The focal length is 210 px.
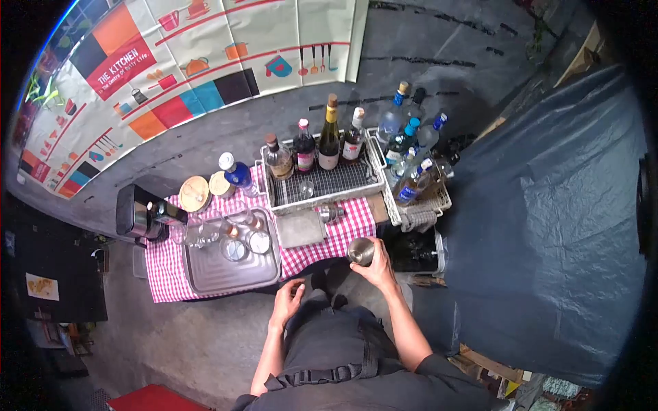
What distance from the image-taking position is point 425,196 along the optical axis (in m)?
0.771

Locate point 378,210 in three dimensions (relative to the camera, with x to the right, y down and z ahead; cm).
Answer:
(18.0, 1.5, 77.9)

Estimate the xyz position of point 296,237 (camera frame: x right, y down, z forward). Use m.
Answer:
(-0.116, 0.108, 0.715)

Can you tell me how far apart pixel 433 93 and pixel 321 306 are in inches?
35.75

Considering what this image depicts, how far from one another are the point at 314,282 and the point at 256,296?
48.0cm

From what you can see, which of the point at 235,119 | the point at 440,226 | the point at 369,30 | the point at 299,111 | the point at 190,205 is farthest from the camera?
the point at 440,226

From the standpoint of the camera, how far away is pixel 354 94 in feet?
2.016

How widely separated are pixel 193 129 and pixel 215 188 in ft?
0.899

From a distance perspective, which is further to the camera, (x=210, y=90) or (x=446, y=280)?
(x=446, y=280)

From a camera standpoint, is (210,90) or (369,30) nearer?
(369,30)

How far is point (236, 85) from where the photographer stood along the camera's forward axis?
17.86 inches

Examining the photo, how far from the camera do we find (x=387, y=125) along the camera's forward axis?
682mm

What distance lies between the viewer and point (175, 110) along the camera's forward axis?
443mm

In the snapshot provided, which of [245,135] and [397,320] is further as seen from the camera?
[245,135]

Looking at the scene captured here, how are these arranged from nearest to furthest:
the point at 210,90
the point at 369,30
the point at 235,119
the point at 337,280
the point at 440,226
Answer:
1. the point at 369,30
2. the point at 210,90
3. the point at 235,119
4. the point at 440,226
5. the point at 337,280

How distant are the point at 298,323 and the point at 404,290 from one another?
44.68 inches

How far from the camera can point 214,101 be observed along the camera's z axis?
0.471 meters

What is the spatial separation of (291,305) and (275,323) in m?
0.072

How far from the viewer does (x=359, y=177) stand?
0.806 metres

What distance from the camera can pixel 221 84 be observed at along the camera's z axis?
432mm

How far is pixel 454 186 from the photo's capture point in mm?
771

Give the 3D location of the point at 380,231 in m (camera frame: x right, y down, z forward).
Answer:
(0.195, 0.098, 0.794)

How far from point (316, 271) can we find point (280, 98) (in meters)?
1.154
